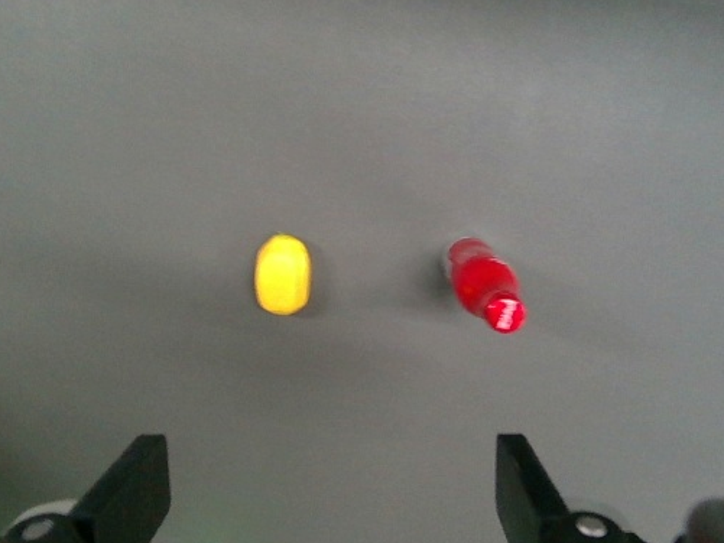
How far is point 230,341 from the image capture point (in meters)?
0.594

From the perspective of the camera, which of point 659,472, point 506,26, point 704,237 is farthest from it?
point 659,472

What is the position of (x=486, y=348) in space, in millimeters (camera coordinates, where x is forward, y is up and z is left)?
(590, -81, -131)

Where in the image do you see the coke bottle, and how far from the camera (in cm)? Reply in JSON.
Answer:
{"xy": [484, 282], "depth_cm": 42.9}

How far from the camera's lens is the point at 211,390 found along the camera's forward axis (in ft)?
1.992

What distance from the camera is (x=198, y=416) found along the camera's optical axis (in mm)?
615

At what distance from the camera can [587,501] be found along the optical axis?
2.060 feet

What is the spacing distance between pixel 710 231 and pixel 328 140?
1.295 ft

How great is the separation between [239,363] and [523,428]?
31.6 centimetres

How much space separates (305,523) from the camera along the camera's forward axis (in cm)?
64.2

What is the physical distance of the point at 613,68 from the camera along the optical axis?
524 millimetres

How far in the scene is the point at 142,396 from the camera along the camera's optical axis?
61.1 centimetres

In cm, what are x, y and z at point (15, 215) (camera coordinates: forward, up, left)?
(56.9, 5.8, 35.9)

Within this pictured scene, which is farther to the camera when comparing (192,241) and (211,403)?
(211,403)

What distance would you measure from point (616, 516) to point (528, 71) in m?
0.495

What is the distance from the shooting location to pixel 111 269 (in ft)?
1.901

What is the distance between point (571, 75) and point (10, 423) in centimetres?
70.0

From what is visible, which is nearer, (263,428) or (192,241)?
(192,241)
